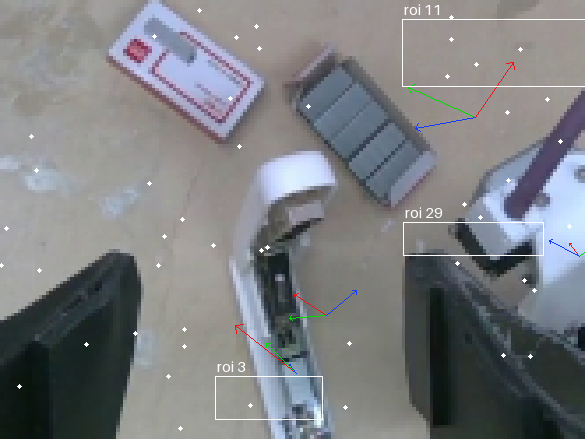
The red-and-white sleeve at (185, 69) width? ~37mm
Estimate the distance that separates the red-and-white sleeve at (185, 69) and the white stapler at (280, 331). ~132mm
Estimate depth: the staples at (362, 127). ~405mm
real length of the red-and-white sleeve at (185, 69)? ~70mm
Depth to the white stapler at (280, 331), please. ~358mm
